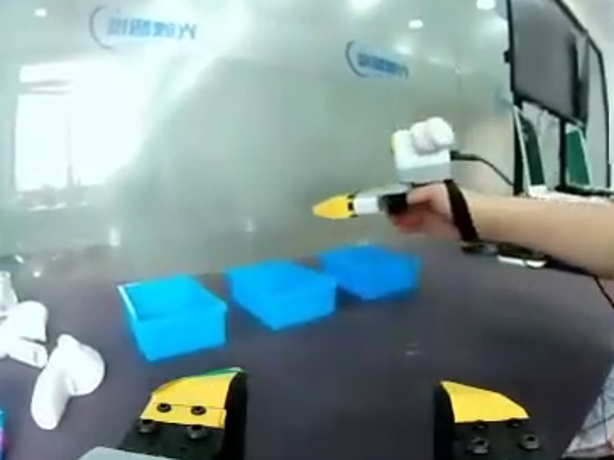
Give me the range from the camera to the spot at pixel column 185, row 117.
Somewhere near 27.0 in.
So how far away from us is the spot at pixel column 78, row 313 in this picture?
Estimated at 19.4 in.
Give me the range from the camera to the spot at pixel column 537, row 10.
That's 28.3 in.
How much distance separates the camera from the spot at pixel column 396, row 12?
The camera is 36.8 in from the spot at pixel column 396, row 12.
